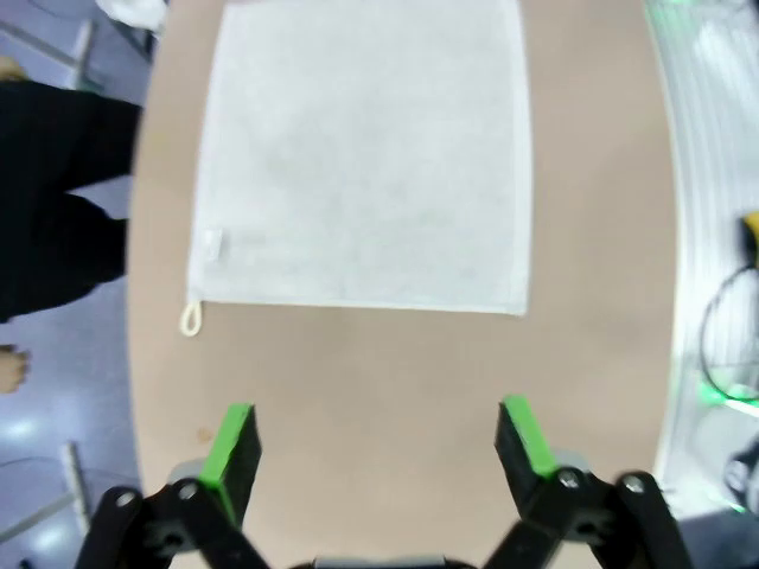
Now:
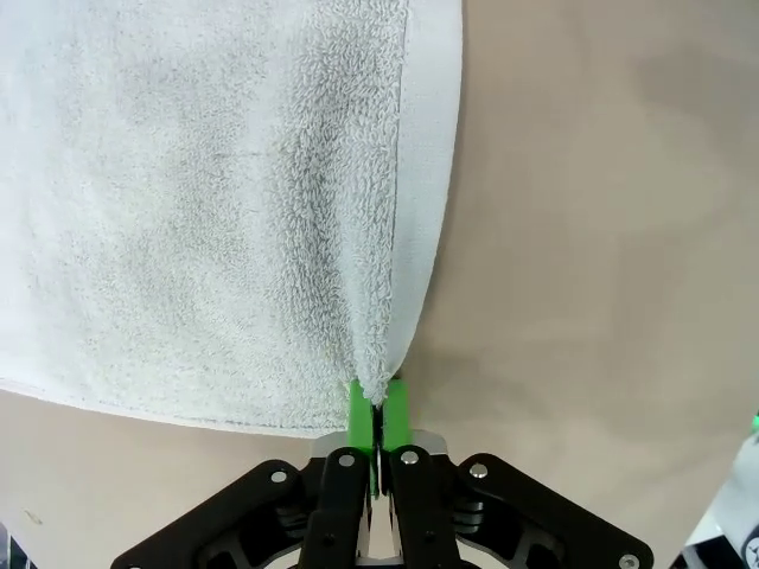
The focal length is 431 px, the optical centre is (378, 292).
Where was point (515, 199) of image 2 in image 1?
[546, 214]
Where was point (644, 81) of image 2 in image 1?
[588, 174]
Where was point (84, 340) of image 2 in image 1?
[356, 266]
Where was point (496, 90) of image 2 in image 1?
[538, 179]
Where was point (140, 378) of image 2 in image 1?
[386, 285]
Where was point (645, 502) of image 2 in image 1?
[625, 370]
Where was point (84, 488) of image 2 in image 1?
[297, 378]
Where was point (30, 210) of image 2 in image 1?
[341, 201]
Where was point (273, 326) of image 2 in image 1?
[459, 258]
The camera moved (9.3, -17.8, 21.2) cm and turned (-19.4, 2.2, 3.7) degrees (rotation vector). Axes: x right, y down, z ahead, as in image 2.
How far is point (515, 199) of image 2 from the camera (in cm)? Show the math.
In image 1: (546, 214)
Lens distortion: too large to triangulate
Depth by eye ≈ 13.0 cm
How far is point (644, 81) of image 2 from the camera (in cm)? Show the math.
In image 1: (588, 174)
Lens distortion: too large to triangulate
Depth by eye ≈ 11.0 cm
